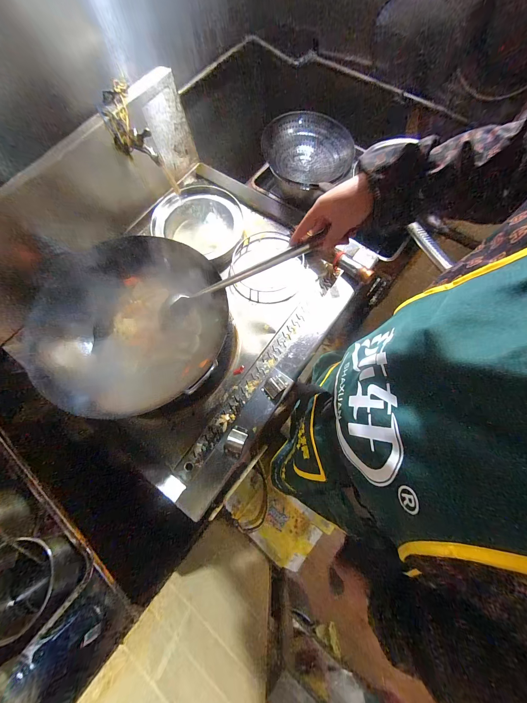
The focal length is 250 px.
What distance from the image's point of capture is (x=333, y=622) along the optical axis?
3.435ft

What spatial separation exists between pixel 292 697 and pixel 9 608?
0.615m

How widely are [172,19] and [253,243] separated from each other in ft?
2.931

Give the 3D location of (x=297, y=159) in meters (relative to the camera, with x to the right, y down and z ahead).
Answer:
(0.122, -0.693, 0.915)

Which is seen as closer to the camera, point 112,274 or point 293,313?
point 112,274

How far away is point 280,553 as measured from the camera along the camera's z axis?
1147 mm

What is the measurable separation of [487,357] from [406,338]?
0.256 feet

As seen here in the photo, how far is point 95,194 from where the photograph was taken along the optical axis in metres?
0.800

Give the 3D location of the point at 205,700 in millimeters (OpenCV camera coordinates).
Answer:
(-107, 639, 464)

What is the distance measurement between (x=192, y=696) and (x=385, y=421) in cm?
64.1

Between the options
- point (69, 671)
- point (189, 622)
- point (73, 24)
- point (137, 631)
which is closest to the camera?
point (69, 671)

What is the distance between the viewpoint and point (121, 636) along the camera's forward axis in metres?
0.485

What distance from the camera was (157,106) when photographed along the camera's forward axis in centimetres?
77.0

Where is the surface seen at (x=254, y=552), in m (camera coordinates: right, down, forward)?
(-0.038, 0.845, 1.070)

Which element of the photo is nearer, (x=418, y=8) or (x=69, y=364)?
(x=69, y=364)

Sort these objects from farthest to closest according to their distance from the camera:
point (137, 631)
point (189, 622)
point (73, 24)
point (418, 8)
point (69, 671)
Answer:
point (73, 24), point (418, 8), point (189, 622), point (137, 631), point (69, 671)

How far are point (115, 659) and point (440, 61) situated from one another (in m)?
1.671

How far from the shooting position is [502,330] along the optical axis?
165mm

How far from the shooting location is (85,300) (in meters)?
0.655

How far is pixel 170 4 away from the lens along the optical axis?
3.006ft

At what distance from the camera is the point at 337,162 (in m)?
0.878

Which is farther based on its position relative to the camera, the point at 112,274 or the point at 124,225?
the point at 124,225

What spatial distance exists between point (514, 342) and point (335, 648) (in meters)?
1.340
